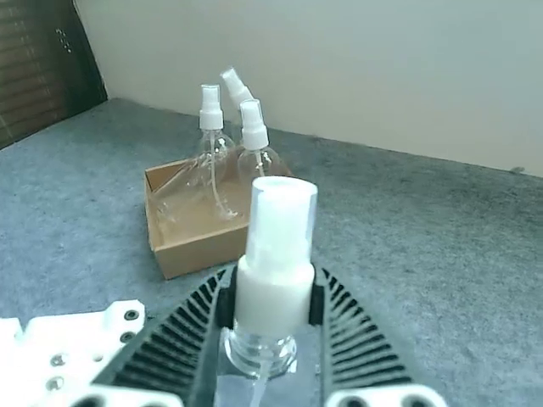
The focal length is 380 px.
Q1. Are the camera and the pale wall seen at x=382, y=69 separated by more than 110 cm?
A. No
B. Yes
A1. A. No

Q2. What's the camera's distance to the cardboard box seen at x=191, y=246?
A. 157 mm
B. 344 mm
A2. B. 344 mm

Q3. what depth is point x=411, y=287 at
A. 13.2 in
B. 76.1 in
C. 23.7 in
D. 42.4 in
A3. A. 13.2 in

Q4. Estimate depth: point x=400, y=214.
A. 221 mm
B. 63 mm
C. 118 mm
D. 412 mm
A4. D. 412 mm

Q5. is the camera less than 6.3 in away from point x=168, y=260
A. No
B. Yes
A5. A. No

